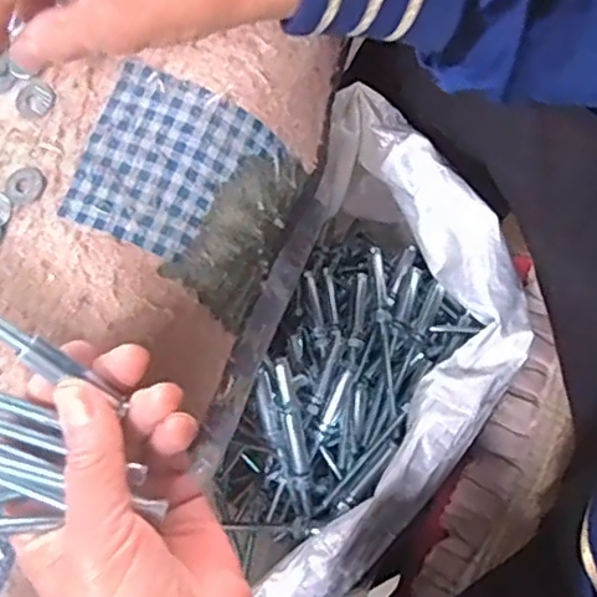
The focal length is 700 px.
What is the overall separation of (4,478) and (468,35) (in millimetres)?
241

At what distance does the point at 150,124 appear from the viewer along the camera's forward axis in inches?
12.99

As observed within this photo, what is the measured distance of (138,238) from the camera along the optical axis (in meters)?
0.32

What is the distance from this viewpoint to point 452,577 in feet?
1.56

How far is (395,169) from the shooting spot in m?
0.45

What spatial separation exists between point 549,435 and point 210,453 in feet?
0.78

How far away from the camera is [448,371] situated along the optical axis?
1.398 ft

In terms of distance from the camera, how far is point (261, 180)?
35.1 centimetres

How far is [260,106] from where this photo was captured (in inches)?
13.65

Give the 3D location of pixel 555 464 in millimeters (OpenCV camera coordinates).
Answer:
(175, 114, 491)

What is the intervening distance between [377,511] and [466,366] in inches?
4.11

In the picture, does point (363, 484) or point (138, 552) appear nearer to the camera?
point (138, 552)

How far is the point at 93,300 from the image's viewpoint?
30.9cm

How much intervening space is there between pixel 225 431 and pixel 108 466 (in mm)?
197

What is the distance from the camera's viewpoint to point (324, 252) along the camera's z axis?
23.09 inches

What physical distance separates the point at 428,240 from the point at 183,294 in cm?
19.4

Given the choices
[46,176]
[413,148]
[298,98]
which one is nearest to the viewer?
[46,176]

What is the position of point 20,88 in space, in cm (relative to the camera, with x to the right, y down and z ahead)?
(-13.7, -10.4, 33.8)

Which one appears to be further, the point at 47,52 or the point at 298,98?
the point at 298,98

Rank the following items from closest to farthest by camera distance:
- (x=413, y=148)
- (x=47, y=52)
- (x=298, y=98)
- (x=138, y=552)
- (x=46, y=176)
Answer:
(x=138, y=552) → (x=47, y=52) → (x=46, y=176) → (x=298, y=98) → (x=413, y=148)

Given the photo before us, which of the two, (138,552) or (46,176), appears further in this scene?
(46,176)

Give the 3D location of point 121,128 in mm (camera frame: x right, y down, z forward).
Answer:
(-85, -81, 330)

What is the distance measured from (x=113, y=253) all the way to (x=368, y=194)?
281mm
